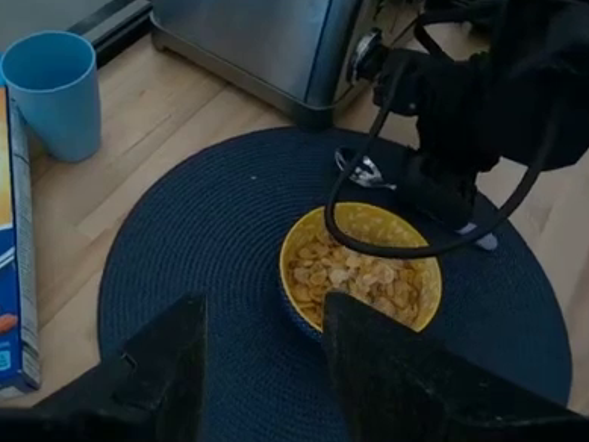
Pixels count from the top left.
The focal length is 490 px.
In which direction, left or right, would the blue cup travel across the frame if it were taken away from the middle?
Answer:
Left.
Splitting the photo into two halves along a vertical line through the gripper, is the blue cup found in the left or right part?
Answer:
Left.
